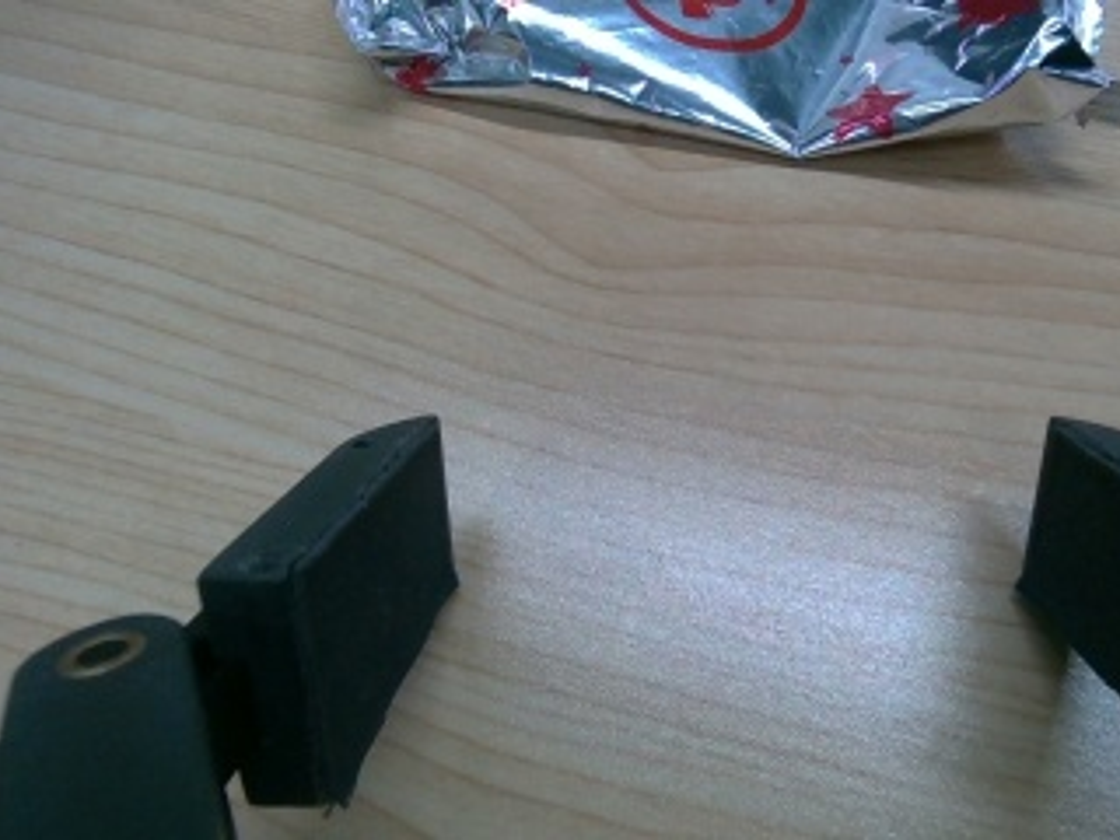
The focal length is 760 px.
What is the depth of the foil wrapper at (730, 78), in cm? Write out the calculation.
True size ≈ 12.8 cm
Edges: (390, 78), (1111, 78)
Apparent size = 1111 − 390 = 721 px
Distance from the camera = focal length × true size ÷ apparent size = 760 × 12.8 ÷ 721 = 13.5 cm
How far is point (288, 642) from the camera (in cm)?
6.0
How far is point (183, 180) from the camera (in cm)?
13.9
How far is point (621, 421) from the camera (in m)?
0.114
